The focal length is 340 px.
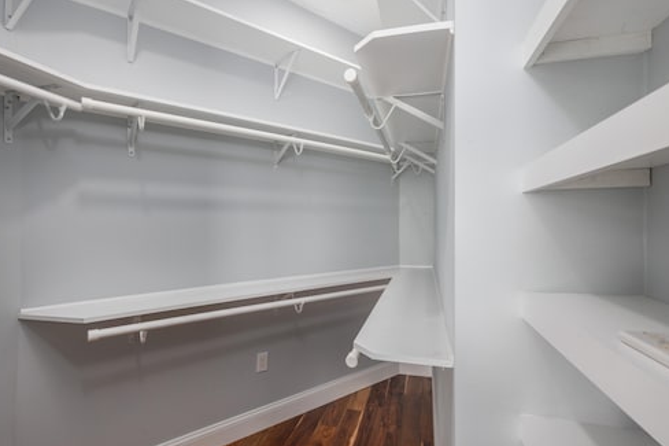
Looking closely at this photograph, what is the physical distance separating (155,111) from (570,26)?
4.85ft

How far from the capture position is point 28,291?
4.28 feet

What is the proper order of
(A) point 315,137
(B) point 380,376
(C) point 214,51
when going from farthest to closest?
(B) point 380,376
(A) point 315,137
(C) point 214,51

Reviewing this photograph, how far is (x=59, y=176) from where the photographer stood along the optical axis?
137 centimetres

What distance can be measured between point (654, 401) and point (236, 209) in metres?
1.80

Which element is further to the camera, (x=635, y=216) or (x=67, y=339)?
(x=67, y=339)

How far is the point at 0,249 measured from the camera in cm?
123

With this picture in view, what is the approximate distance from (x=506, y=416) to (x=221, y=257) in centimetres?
147

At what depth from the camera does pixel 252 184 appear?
6.43 ft

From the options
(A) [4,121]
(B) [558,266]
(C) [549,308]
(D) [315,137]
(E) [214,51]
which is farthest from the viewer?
(D) [315,137]

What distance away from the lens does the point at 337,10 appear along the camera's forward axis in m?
2.23

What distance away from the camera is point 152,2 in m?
1.44

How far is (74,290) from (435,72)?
162 centimetres

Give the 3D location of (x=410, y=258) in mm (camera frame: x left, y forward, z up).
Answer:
(-627, 2791, -295)

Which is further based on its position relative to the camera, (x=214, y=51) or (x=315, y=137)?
(x=315, y=137)

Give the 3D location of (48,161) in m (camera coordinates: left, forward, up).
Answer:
(1.13, 1.35, 0.24)

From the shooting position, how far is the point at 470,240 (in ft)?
2.71

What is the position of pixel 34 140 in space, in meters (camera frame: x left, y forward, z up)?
(1.15, 1.32, 0.32)

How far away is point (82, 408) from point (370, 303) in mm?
1763

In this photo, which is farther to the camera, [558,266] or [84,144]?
[84,144]

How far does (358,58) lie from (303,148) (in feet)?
3.84

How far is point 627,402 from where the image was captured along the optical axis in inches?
15.6

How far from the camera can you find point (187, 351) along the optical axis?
171 centimetres
